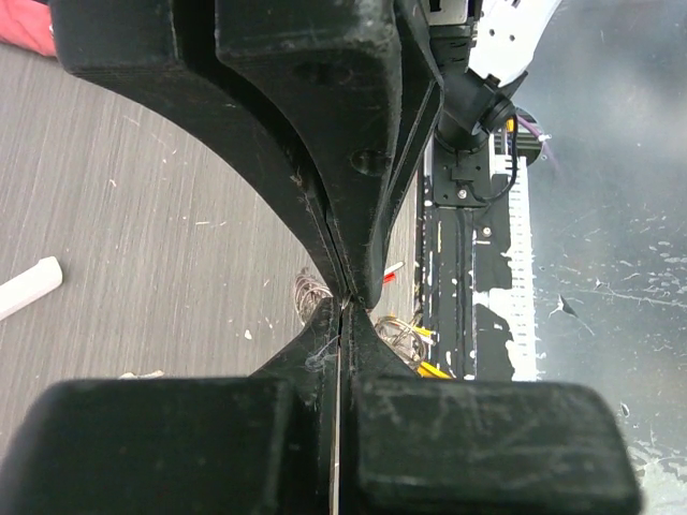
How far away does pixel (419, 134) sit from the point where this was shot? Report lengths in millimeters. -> About 135mm
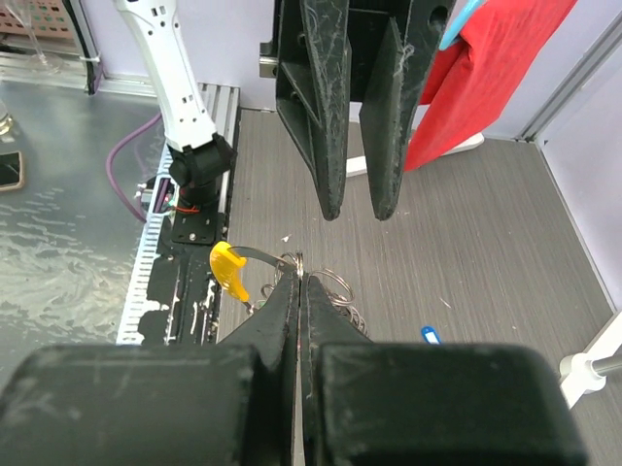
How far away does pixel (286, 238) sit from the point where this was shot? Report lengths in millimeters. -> About 666mm
